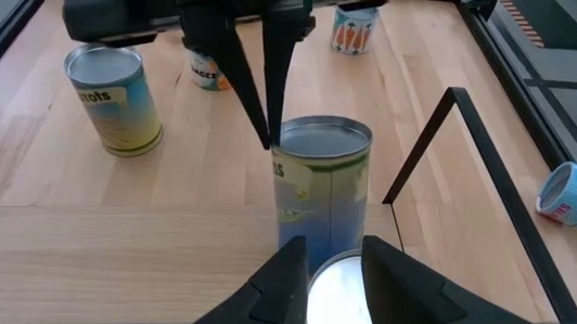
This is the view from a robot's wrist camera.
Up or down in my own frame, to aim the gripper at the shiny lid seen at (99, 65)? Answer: Up.
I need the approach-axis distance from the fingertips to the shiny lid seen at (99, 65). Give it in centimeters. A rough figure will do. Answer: 25 centimeters.
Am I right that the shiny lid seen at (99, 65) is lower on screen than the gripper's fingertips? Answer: No.
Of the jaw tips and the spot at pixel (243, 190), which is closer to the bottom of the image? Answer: The jaw tips.
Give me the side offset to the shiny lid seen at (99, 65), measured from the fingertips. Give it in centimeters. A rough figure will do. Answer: Left 20 centimeters.
